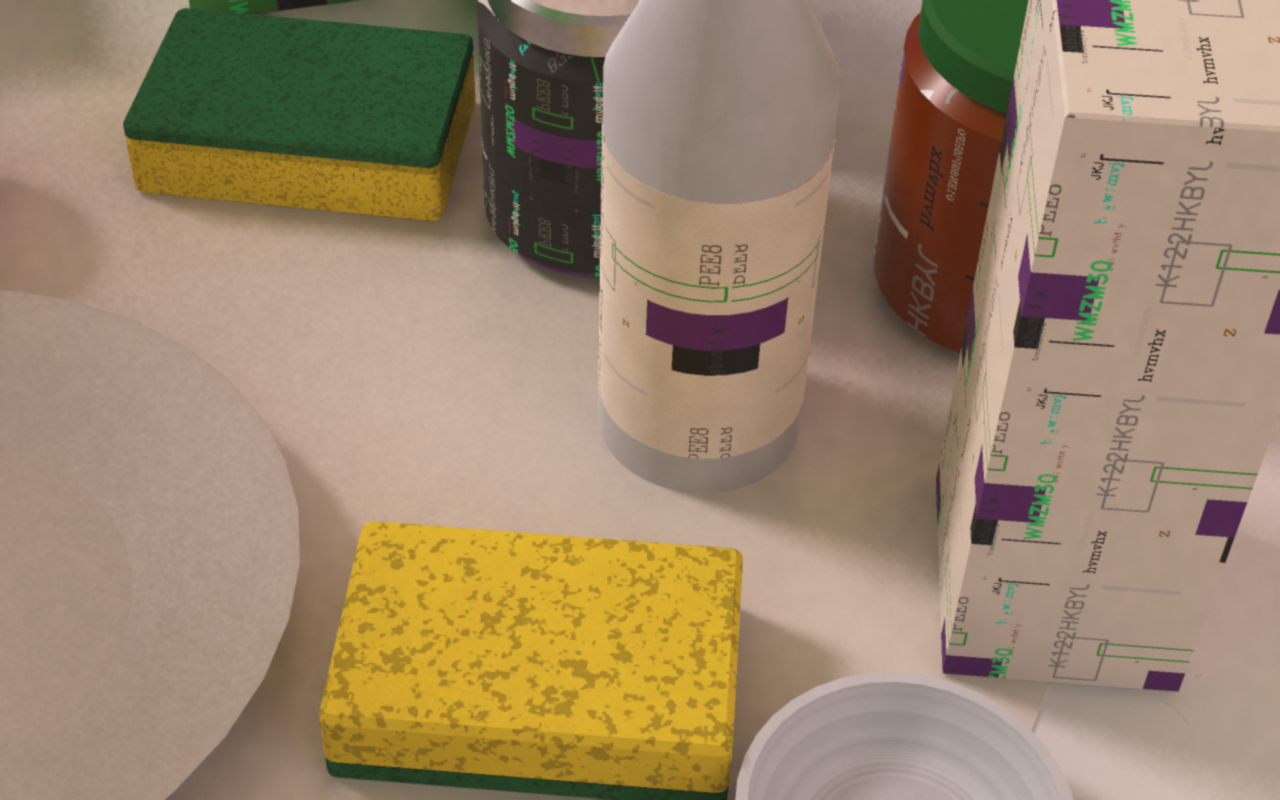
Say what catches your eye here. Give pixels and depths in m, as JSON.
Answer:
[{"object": "sponge", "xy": [535, 664], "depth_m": 0.516}]

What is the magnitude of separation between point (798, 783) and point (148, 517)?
19.8 centimetres

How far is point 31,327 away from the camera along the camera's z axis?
23.91 inches

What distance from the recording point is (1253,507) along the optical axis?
595 mm

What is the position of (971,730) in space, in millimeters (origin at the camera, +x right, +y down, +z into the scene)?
(85, 85, 519)

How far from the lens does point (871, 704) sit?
52.3cm

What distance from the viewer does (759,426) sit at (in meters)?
0.578

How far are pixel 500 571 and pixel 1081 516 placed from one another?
151 millimetres

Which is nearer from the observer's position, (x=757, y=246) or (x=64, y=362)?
(x=757, y=246)

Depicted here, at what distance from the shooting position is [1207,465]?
0.482m

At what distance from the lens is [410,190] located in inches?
26.09

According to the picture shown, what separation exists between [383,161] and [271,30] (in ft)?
0.256

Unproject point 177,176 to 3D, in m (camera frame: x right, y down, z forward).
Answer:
(-0.153, -0.074, 0.670)

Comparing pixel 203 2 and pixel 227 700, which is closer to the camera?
pixel 227 700

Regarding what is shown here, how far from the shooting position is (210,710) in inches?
20.14

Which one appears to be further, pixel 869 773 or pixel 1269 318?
pixel 869 773

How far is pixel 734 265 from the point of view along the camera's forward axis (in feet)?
1.734

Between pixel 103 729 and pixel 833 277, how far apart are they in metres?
0.274
